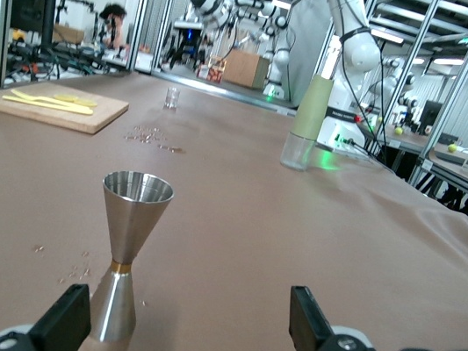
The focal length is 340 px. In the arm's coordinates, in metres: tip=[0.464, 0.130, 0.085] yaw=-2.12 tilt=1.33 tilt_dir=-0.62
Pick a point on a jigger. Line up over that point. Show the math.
Jigger: pixel (128, 225)
Where the gripper would land: below the image
Error right in the image ≈ -0.042 m
Error up in the image ≈ 0.057 m
Image right, in the arm's axes = (cos(yaw), sin(yaw)) = (cos(-2.12), sin(-2.12)) = (-0.522, -0.853)
Image up, in the arm's axes = (-sin(yaw), cos(yaw)) = (0.853, -0.522)
Move = error right * image right + error up * image up = -0.042 * (-0.522, -0.853) + 0.057 * (0.853, -0.522) = (0.071, 0.006) m
Goal = tip + move = (0.464, 0.130) + (0.071, 0.006) = (0.535, 0.136) m
Length of the move = sqrt(0.071^2 + 0.006^2) = 0.071 m
Already lined up (within 0.02 m)? 0.071 >= 0.02, so no
